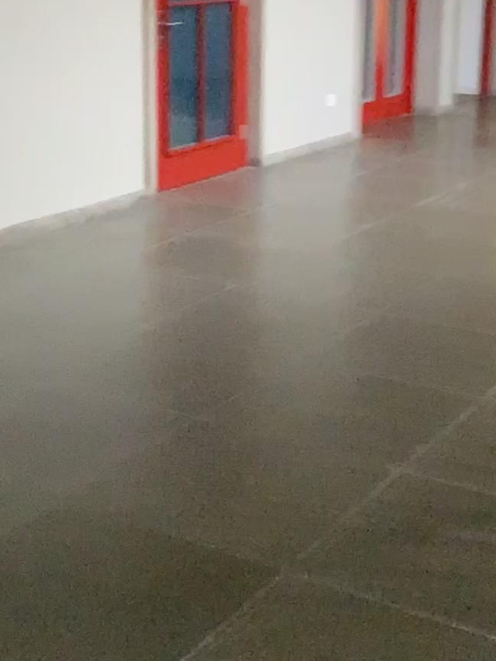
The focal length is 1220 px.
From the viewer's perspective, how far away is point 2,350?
14.5 ft

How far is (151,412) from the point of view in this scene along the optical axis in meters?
3.88

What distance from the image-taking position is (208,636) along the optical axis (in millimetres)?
2678

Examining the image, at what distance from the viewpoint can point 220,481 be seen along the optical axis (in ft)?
11.2

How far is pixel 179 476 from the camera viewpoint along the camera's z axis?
136 inches

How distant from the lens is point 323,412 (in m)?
3.91

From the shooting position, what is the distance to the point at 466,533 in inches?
124
